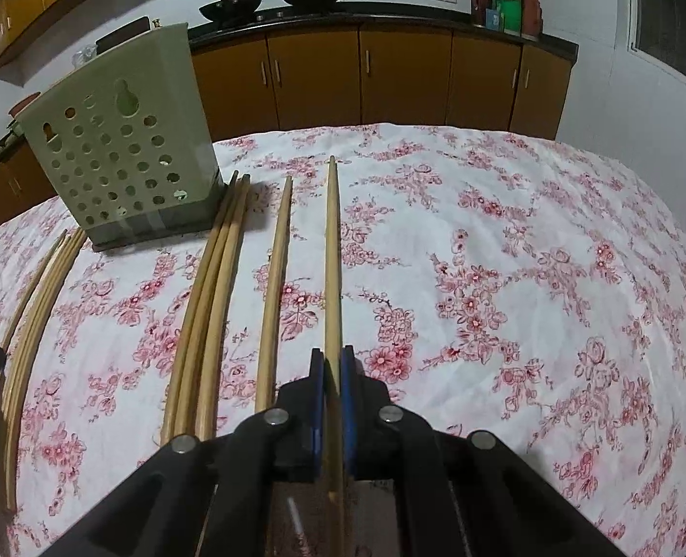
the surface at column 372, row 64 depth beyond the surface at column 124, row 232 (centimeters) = 85.4
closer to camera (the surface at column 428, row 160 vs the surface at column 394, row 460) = surface at column 394, row 460
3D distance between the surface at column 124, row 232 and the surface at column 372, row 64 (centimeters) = 126.2
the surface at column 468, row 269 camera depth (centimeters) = 16.6
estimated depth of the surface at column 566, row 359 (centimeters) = 12.2
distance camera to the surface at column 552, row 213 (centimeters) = 20.6
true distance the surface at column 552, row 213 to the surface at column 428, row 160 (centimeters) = 12.3
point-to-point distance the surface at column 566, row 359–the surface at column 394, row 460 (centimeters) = 12.3
